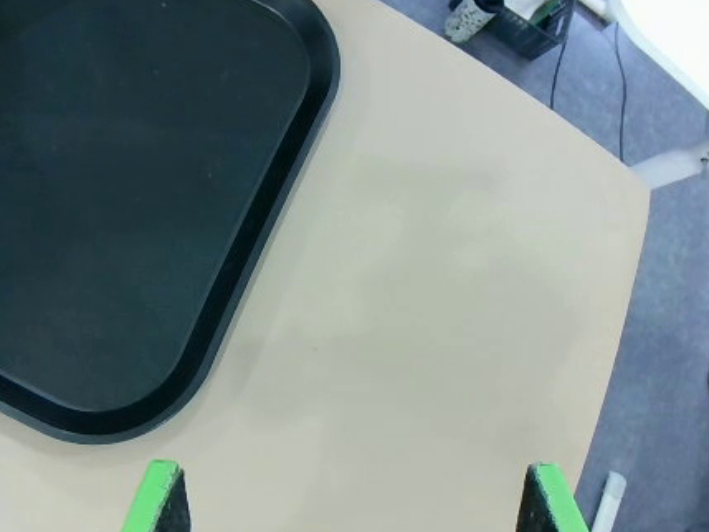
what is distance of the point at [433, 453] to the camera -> 0.314 metres
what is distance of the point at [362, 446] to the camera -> 0.301 metres
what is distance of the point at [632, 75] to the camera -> 1.667 metres
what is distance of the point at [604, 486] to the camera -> 1.358 metres
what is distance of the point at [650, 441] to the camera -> 1.434 metres
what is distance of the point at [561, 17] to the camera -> 1.458 metres
